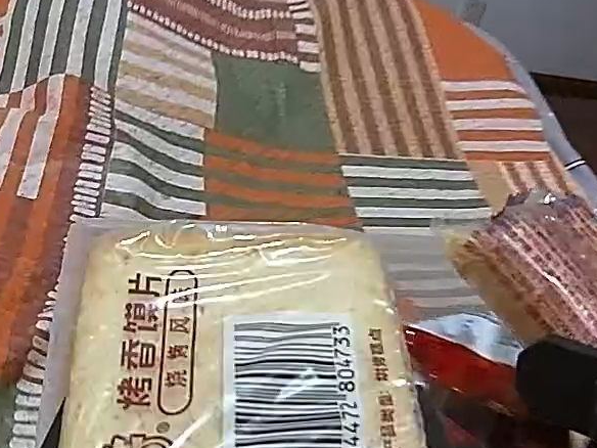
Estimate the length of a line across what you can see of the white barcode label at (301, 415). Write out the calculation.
Actual span ~ 2.0 cm
Opposite edges: (225, 418), (362, 414)
Span in the image = sqrt((362 - 225)**2 + (418 - 414)**2) = 137 px
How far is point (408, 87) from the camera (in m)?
0.583
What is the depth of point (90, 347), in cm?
9.2
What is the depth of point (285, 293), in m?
0.101
